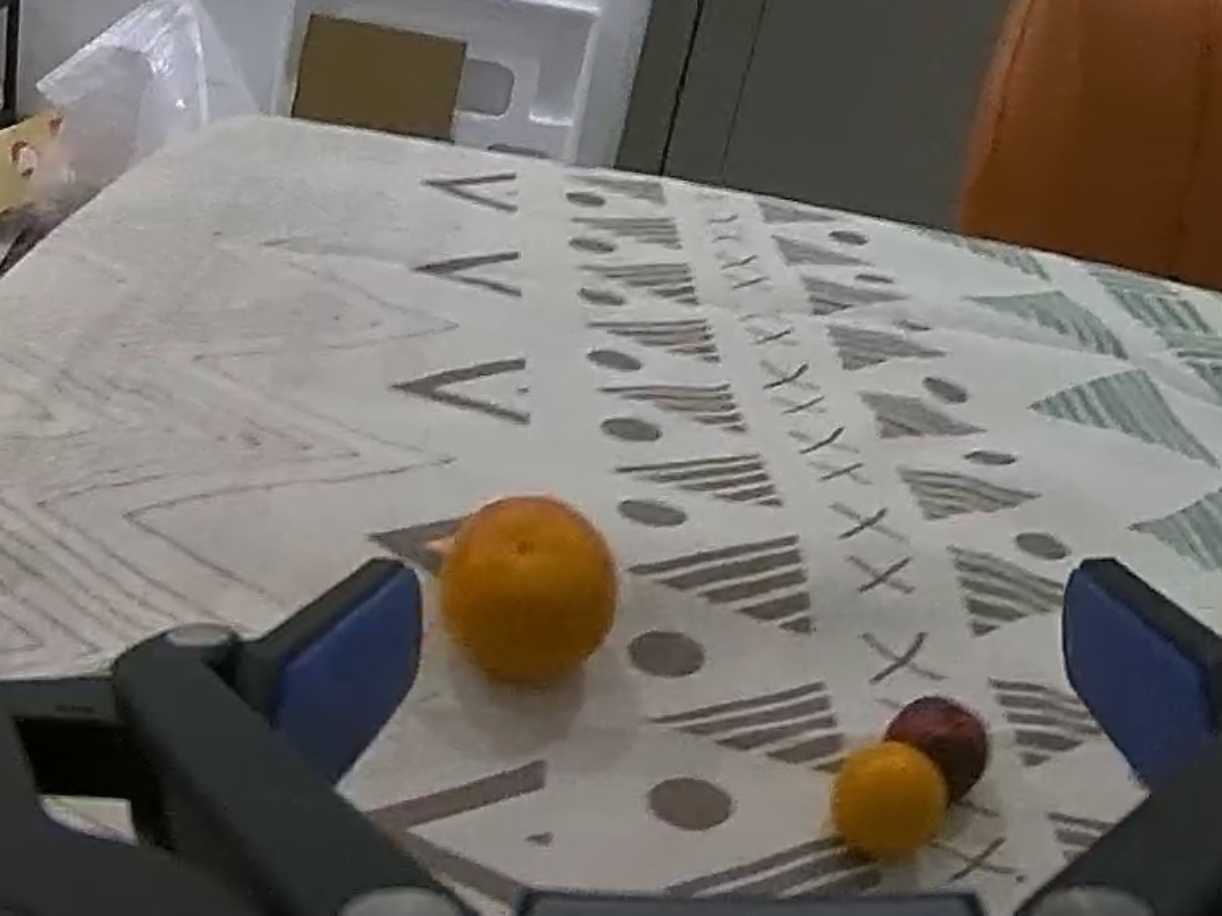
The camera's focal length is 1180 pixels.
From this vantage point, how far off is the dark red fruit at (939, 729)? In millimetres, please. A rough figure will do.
approximately 252 millimetres
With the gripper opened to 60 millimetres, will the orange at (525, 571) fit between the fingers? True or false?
true
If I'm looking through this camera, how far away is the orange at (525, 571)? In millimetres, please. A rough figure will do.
approximately 249 millimetres
